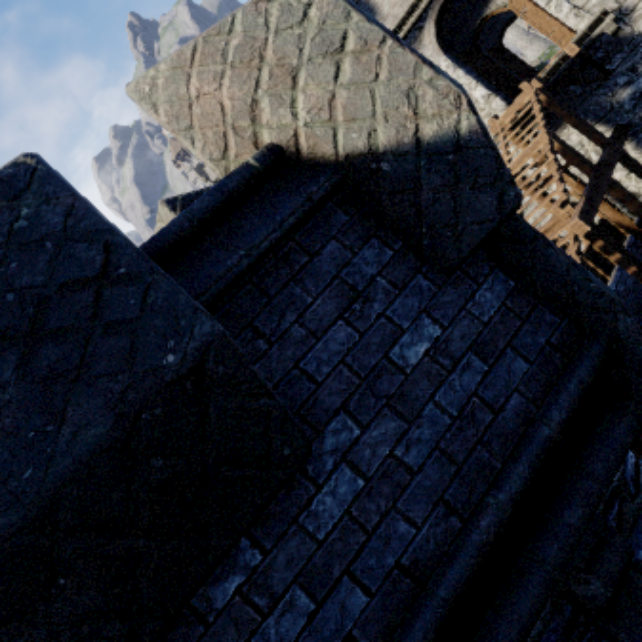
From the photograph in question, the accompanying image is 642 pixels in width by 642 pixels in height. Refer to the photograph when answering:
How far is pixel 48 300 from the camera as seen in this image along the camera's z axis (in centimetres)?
226

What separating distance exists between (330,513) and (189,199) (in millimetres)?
3773

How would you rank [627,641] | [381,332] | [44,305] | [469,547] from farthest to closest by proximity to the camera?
[627,641], [381,332], [469,547], [44,305]

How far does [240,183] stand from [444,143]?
44.2 inches

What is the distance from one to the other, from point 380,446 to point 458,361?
66 centimetres

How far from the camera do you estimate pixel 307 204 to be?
131 inches

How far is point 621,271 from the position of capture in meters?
19.3

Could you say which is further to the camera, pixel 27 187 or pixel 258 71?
pixel 258 71

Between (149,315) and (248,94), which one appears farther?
(248,94)

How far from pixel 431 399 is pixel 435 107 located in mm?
1544

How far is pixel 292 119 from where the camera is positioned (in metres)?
3.51

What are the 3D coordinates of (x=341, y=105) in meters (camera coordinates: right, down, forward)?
(0.10, -1.23, 3.44)

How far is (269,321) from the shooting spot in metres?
3.11

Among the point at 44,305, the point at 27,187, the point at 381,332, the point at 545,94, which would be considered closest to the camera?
the point at 44,305

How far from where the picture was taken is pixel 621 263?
51.8ft

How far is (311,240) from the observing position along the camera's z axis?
3.36 meters

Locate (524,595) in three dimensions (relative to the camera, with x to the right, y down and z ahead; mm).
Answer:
(899, 1243, 3114)

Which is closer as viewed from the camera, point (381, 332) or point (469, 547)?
point (469, 547)

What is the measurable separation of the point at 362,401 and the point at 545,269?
1.36 meters

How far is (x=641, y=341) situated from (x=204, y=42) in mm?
2985

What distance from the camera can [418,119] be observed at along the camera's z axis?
338cm

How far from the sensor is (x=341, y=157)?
11.5 feet

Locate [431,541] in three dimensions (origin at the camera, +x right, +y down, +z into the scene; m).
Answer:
(0.47, 0.99, 2.98)
